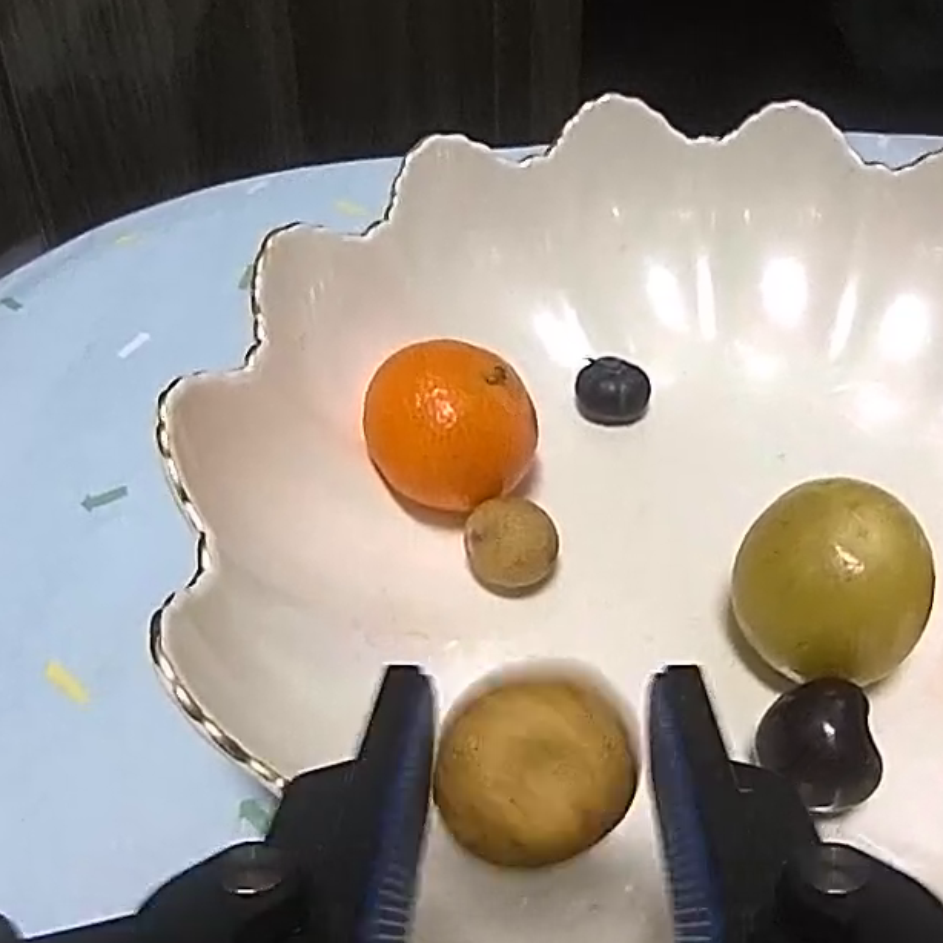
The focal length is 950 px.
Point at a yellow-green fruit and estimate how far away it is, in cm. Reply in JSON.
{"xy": [837, 570], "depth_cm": 19.3}
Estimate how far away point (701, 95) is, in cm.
60.9
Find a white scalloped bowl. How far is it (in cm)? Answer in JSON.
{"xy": [820, 314], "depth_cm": 29.1}
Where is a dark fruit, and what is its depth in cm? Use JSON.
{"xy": [811, 736], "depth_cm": 18.4}
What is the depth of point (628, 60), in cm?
62.8
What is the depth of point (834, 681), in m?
0.192
